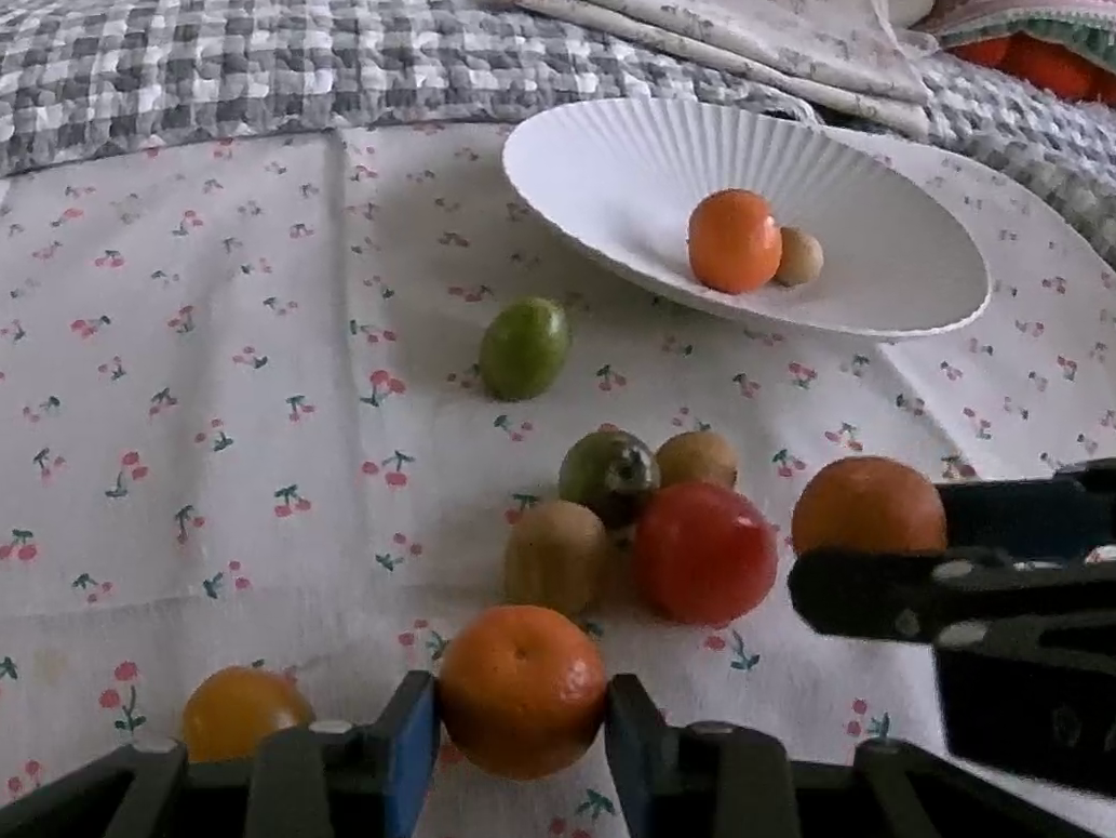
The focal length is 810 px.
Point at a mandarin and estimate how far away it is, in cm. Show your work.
Position in the image: (520, 689)
Endpoints: (504, 778), (535, 607)
Span in pixels = √((535 - 504)² + (778 - 607)²) = 174 px
True span ≈ 3.3 cm
Depth = focal length × true span / span in pixels = 810 × 3.3 / 174 = 15.4 cm
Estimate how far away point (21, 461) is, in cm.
22.7
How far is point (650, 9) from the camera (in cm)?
44.4
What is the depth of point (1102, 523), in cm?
14.0
